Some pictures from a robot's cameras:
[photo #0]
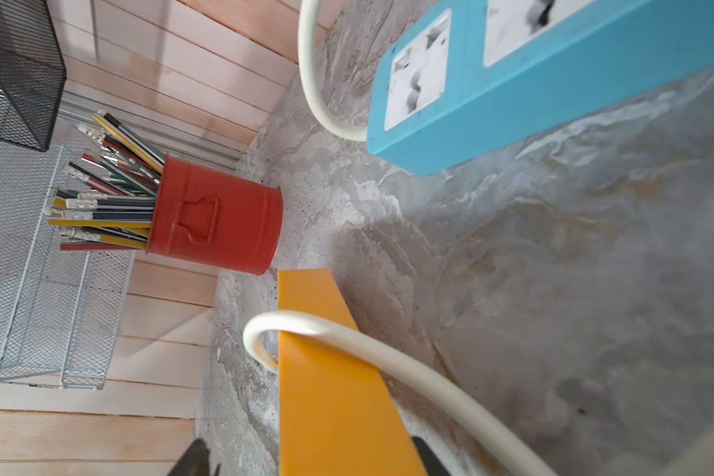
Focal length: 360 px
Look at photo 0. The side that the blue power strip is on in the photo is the right.
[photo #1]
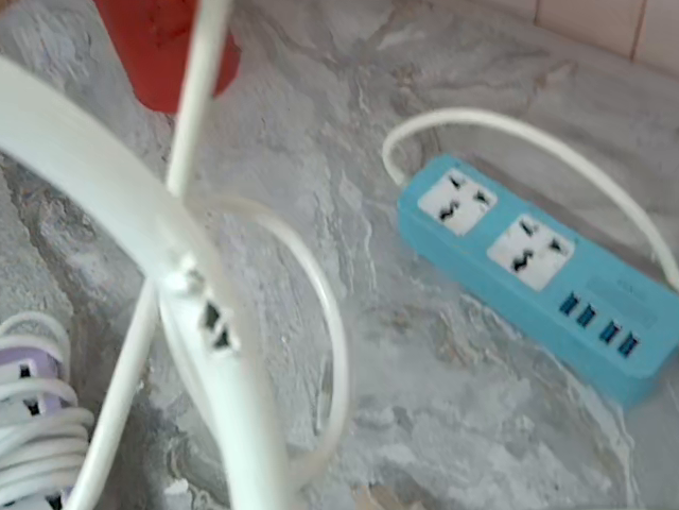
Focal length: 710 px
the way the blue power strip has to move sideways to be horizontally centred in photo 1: left.
